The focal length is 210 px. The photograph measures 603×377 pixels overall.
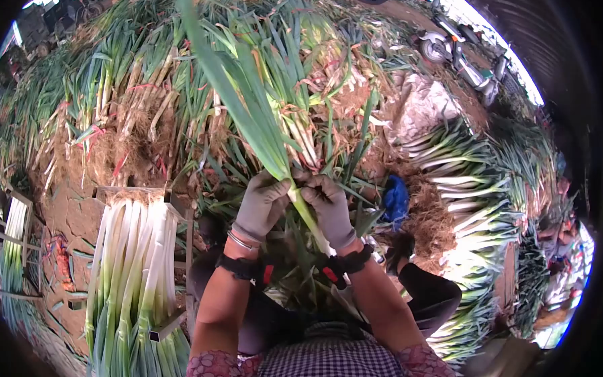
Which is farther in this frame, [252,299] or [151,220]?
[151,220]

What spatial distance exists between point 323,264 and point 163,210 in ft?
1.392

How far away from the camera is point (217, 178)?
736 mm

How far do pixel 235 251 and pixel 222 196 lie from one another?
48.2 centimetres

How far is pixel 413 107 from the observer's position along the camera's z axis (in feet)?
3.923

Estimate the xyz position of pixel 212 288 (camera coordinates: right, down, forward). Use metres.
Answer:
(-0.144, 0.166, 0.288)

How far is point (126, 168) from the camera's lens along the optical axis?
0.599 meters

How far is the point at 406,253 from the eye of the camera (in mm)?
794

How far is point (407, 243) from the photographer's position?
82.7 centimetres

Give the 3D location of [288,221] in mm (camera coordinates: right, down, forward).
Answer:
(-41, 101, 628)

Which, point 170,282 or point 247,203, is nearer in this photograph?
point 247,203

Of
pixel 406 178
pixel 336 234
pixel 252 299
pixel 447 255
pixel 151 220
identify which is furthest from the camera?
pixel 406 178

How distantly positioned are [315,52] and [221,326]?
92.9 cm

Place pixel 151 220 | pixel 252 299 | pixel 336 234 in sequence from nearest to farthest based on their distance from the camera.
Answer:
pixel 336 234, pixel 252 299, pixel 151 220

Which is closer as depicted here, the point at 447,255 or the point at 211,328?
the point at 211,328

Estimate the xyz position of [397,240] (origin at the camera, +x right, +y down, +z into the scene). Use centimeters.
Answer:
(43.9, 23.7, 84.7)

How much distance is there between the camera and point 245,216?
316mm

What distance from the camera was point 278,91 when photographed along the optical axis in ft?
2.186

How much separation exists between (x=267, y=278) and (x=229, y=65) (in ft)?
1.252

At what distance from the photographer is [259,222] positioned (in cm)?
32.1

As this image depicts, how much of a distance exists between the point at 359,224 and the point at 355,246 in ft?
1.248

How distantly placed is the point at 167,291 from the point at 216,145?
0.517 m

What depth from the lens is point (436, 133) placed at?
114.1 centimetres
